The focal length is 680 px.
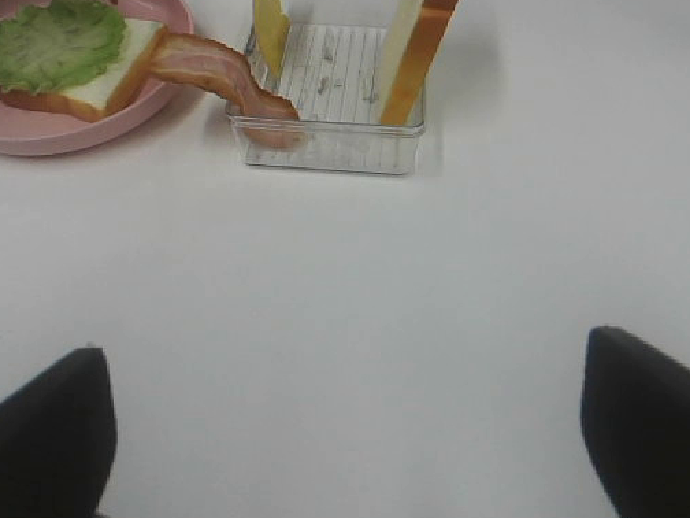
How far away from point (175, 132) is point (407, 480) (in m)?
0.291

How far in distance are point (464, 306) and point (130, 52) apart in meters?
0.315

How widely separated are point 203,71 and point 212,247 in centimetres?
11.3

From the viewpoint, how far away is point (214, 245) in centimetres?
43.0

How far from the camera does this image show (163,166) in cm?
47.1

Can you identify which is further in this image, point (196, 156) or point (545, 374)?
point (196, 156)

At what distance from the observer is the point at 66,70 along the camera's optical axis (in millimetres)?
489

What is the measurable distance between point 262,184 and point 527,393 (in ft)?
0.704

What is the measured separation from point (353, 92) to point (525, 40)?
151 millimetres

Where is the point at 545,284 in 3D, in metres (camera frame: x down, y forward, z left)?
(0.015, 0.409, -0.118)

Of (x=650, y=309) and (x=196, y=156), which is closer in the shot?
(x=650, y=309)

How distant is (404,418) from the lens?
362 mm

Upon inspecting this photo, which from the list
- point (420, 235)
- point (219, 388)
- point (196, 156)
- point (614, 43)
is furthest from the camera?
point (614, 43)

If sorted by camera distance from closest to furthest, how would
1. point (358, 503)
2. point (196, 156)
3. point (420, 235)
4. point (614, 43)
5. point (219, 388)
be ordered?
1. point (358, 503)
2. point (219, 388)
3. point (420, 235)
4. point (196, 156)
5. point (614, 43)

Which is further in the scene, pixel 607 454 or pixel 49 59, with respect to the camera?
pixel 49 59

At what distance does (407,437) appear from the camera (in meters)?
0.356

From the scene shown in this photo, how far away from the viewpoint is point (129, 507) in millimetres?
339

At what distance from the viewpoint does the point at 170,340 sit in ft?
1.281

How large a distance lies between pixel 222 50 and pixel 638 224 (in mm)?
291

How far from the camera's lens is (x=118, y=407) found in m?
0.367

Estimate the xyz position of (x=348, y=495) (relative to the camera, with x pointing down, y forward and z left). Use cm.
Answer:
(11.3, 34.0, -0.2)

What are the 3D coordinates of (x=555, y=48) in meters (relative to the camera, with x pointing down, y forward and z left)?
(-0.168, 0.541, -0.168)

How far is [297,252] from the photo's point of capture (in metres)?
0.426
